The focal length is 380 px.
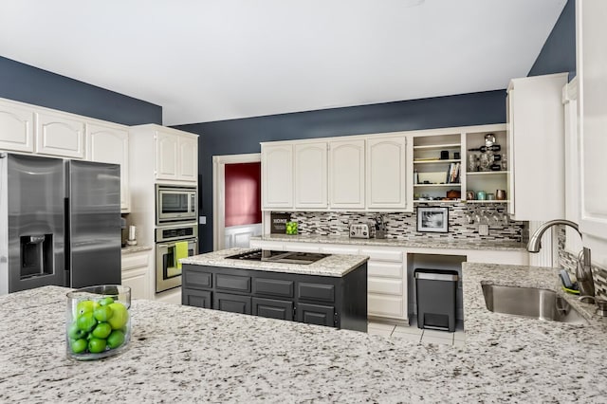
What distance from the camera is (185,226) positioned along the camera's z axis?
4723 mm

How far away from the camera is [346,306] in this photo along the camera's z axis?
8.80 ft

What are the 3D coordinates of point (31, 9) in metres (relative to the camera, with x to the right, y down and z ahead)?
(-1.87, -1.33, 2.59)

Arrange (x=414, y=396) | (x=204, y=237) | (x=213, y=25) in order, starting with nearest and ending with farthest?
(x=414, y=396)
(x=213, y=25)
(x=204, y=237)

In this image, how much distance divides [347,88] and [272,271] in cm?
252

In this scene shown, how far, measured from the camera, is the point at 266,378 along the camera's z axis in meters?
0.92

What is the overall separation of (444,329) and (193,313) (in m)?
3.29

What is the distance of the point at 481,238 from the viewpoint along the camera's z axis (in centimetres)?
447

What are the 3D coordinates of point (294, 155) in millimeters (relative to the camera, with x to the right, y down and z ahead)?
(-122, -633, 5074)

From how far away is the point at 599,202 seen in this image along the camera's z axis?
3.14 ft

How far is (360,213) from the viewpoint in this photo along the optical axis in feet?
16.5

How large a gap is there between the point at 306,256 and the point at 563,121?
2072 millimetres

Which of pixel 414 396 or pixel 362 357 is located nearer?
pixel 414 396

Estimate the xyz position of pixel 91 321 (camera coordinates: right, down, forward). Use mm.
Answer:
(-580, 326, 1030)

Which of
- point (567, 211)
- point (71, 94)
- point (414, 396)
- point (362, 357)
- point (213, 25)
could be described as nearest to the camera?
point (414, 396)

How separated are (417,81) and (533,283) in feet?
8.57

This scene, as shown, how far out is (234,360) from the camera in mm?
1028

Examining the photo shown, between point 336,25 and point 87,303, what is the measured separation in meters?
2.54

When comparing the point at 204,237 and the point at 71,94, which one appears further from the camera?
the point at 204,237

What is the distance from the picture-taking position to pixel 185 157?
4801 mm

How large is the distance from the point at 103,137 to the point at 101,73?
26.0 inches

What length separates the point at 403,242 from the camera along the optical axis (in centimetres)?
436

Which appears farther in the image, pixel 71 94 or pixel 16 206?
pixel 71 94
